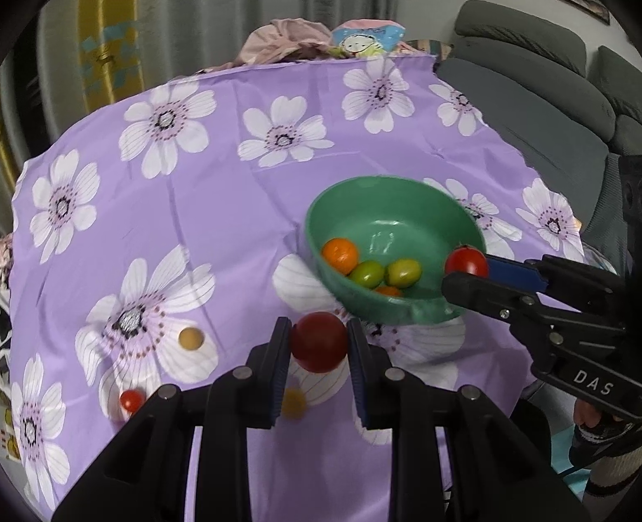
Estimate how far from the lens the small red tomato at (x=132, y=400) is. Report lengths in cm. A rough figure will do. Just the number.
17
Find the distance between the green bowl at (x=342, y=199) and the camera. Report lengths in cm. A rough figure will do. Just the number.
32
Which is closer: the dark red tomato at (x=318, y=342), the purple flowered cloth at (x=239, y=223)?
dark red tomato
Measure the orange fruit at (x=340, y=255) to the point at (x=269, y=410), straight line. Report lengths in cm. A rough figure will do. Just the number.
23
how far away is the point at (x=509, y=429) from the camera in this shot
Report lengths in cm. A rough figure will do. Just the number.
4
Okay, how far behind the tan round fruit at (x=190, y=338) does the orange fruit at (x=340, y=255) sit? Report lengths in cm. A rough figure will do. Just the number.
5
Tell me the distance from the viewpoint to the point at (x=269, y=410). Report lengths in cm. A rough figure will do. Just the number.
7
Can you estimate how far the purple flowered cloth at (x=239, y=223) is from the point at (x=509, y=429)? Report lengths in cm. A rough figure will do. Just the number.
38
